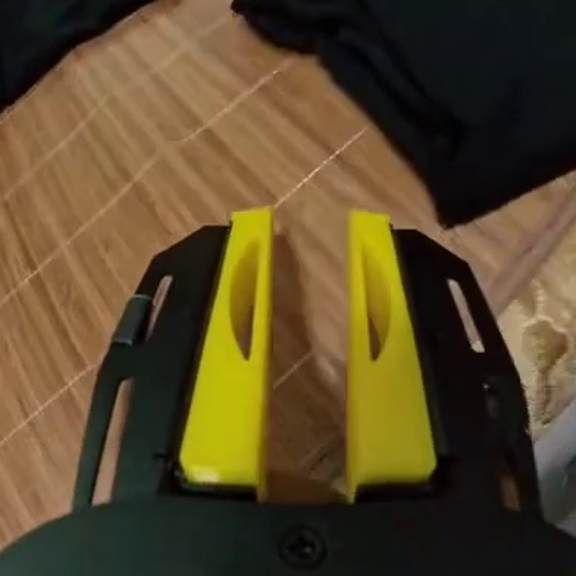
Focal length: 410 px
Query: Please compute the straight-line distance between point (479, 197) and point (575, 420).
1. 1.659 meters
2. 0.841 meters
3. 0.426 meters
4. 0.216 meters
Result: 2.
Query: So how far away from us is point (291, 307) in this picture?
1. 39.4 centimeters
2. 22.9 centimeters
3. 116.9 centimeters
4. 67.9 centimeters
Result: 2.
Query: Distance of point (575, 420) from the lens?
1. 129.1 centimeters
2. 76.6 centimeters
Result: 2.
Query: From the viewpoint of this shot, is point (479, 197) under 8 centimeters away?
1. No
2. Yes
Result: 1.
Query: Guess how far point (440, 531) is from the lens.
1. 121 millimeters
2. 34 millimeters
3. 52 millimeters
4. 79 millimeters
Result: 3.
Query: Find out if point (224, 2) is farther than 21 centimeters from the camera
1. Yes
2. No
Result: 1.
